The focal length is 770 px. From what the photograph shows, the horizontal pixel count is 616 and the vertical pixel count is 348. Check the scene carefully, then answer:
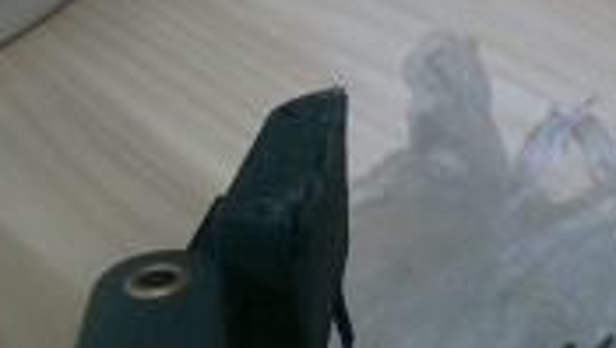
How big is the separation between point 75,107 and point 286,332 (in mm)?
214

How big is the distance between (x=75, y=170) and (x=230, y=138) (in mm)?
50

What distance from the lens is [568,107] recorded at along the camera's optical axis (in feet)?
0.76

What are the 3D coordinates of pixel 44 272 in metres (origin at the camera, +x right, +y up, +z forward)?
(-0.076, -0.028, 0.243)

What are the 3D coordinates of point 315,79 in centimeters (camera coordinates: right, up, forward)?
(0.3, 3.2, 25.7)

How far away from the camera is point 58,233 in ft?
0.81

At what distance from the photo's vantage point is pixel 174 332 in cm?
6.5

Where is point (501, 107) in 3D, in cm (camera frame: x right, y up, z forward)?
(6.2, 2.1, 23.6)

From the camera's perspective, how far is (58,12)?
0.976 ft

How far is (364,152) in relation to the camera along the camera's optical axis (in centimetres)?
23.9

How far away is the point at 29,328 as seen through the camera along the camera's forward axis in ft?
0.77

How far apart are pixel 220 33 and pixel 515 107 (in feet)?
0.36

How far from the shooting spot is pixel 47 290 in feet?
0.79

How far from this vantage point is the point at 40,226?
0.825ft

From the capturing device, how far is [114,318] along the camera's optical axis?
2.67 inches

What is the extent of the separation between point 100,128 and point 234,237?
0.20m
